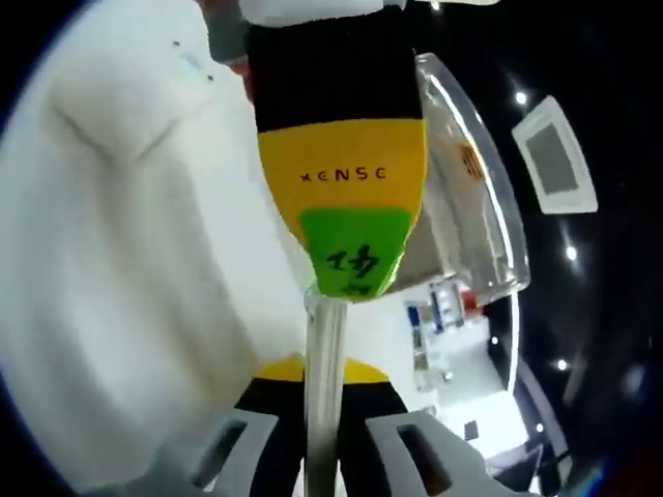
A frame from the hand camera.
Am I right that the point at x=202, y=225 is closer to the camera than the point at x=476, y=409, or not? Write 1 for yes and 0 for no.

1

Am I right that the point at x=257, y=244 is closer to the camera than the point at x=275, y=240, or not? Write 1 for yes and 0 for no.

1

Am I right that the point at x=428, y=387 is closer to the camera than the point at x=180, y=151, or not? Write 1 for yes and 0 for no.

0

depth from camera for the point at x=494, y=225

Roughly 13.1 centimetres

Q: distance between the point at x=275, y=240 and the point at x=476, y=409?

Roughly 518.5 centimetres

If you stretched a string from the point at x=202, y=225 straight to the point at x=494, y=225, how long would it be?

Roughly 20.4 centimetres

